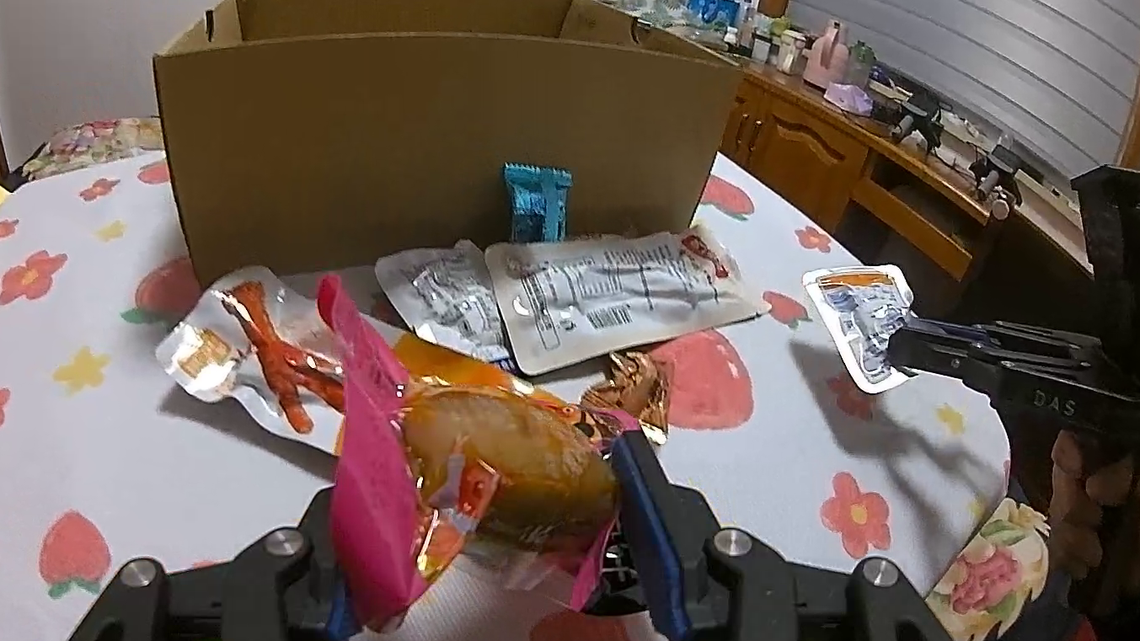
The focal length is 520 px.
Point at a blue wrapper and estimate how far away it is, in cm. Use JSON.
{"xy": [537, 200], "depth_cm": 25.2}
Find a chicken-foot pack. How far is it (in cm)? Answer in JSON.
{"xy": [257, 348], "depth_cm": 19.0}
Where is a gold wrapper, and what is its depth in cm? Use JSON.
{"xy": [636, 381], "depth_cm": 21.3}
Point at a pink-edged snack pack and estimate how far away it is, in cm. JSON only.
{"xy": [484, 466], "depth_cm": 9.1}
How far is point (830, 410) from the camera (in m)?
0.231
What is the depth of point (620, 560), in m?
0.103
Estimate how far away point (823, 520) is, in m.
0.180
